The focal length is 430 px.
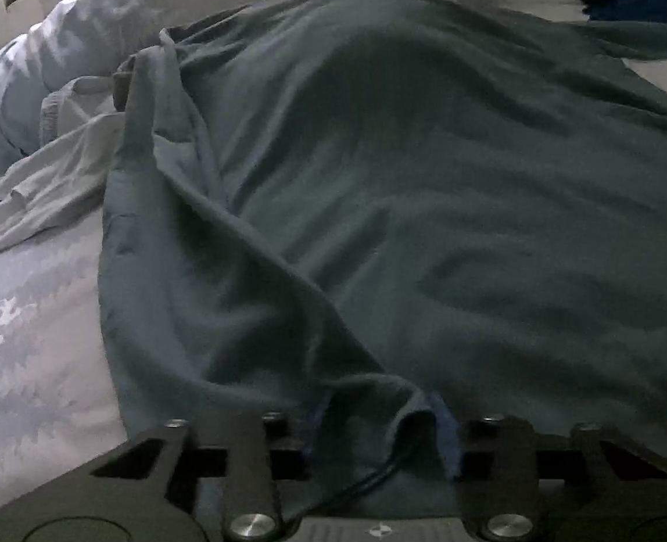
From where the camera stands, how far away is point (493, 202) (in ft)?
0.68

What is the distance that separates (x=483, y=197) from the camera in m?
0.21

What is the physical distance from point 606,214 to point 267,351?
17.3cm

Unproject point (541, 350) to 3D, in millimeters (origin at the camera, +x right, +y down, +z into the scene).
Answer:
(77, 29, 145)

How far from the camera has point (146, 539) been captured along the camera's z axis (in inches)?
2.10

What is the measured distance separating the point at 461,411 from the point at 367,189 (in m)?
0.14

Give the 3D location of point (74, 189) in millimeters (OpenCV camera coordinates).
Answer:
(-263, -84, 377)

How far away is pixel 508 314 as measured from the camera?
0.16m

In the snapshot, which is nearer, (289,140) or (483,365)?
(483,365)

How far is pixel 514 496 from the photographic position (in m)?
0.06

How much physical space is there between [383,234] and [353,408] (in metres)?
0.10

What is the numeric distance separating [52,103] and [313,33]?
0.48m

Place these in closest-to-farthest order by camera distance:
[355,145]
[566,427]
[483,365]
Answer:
[566,427]
[483,365]
[355,145]

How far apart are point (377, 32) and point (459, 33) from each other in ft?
0.23

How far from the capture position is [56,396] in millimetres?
196

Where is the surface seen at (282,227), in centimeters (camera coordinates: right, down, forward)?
(-2.8, -2.4, 23.6)

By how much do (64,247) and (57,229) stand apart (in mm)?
53

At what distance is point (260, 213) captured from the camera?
250mm

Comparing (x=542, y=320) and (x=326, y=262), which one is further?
(x=326, y=262)

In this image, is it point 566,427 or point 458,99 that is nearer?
point 566,427

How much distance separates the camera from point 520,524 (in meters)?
0.06

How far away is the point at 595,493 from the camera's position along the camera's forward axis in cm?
5.9

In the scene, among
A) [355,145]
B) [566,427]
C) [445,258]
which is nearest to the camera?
[566,427]
